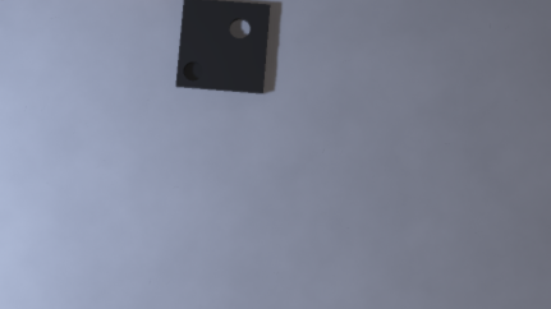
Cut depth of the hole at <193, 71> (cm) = 0.6
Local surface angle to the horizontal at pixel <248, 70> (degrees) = 0
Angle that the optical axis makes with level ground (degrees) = 88
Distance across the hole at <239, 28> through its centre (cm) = 1.9
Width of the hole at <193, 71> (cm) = 1.7
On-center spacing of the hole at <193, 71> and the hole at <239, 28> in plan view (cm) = 5.7
